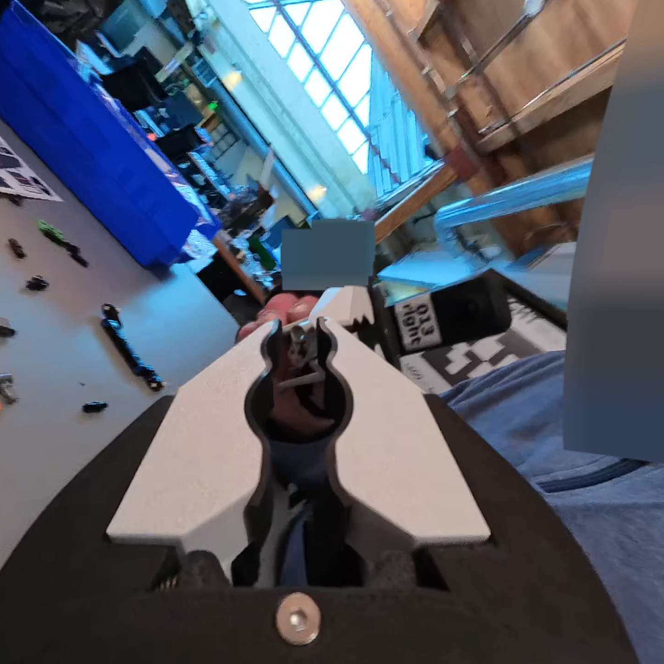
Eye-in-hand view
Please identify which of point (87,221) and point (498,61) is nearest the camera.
point (87,221)
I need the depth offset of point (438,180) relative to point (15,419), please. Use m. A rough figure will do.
4.1 meters farther.
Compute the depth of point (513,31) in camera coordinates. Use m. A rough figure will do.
The depth is 3.3 meters.
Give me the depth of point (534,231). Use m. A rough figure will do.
The camera is 4.4 meters from point (534,231).
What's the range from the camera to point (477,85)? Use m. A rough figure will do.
Depth: 4.1 meters.
